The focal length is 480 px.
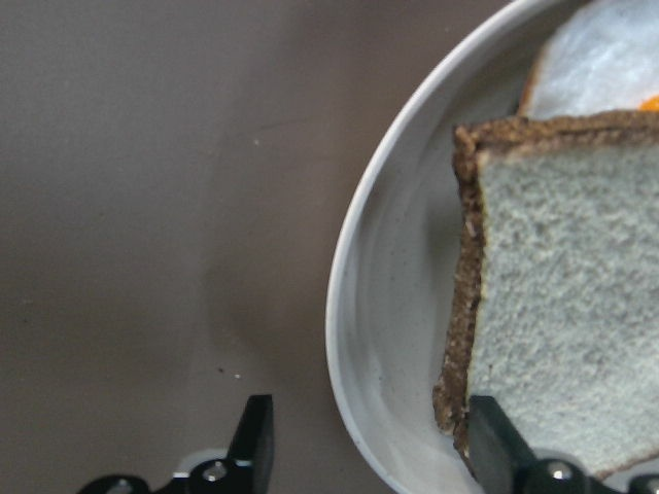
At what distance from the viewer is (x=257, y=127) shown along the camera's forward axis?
14.2cm

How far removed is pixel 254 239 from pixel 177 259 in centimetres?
2.5

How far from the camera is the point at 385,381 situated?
17.2 centimetres

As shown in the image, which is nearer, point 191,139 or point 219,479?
point 219,479

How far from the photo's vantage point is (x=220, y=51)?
5.23 inches

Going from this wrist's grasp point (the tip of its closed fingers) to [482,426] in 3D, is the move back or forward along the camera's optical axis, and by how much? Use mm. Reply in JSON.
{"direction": "back", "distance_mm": 23}

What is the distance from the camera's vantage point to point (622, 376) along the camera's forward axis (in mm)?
158

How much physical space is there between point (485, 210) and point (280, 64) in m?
0.071

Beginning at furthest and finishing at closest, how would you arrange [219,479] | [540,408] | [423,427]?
[423,427] > [540,408] > [219,479]

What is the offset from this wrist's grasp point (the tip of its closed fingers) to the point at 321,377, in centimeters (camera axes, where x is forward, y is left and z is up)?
(1.8, 1.6, 1.0)

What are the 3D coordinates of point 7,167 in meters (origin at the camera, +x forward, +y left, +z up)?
(0.130, 0.089, 0.022)

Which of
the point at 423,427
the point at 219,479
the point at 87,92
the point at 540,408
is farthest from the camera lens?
the point at 423,427

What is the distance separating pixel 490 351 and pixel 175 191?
0.346 ft

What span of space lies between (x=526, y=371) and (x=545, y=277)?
0.034 m

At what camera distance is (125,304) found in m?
0.151

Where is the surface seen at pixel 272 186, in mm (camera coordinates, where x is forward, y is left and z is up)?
(149, 19, 19)

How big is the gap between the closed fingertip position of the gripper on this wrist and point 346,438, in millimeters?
37

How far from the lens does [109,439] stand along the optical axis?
16.7 centimetres

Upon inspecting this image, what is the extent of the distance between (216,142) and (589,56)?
10.8cm

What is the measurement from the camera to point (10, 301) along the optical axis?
0.469 feet

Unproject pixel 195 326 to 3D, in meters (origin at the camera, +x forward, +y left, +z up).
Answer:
(0.160, 0.046, -0.026)

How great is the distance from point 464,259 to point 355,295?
43 millimetres

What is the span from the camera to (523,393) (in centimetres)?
15.3

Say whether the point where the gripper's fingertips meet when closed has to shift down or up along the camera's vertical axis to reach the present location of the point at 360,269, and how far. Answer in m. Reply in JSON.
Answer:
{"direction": "up", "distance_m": 0.050}

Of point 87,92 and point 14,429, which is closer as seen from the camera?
point 87,92

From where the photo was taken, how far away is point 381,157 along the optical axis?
127mm

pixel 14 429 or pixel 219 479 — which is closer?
pixel 219 479
